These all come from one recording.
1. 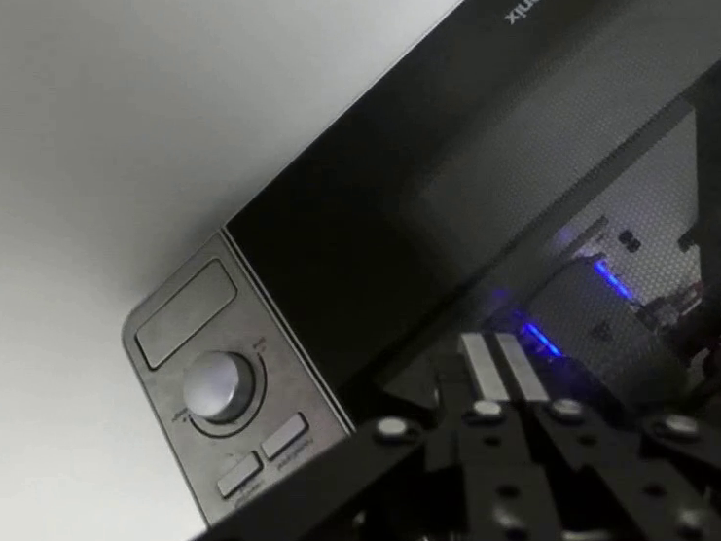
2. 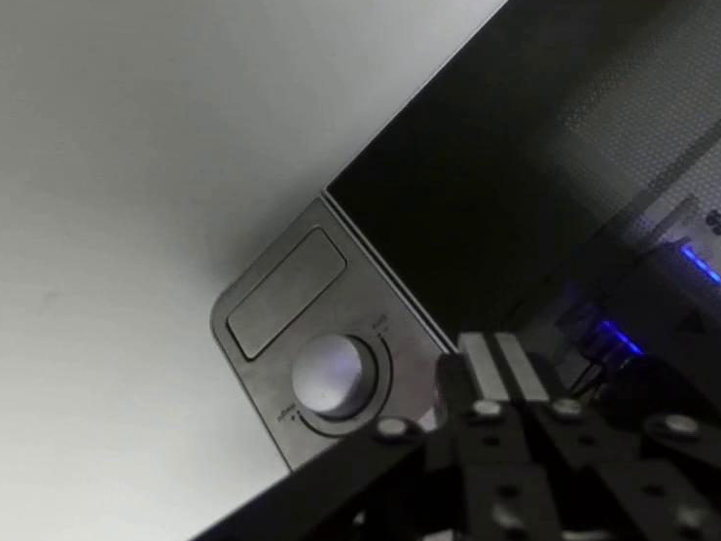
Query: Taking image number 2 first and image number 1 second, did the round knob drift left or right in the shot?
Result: left
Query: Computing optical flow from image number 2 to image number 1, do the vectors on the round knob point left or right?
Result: left
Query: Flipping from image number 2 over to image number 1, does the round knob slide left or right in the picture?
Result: left
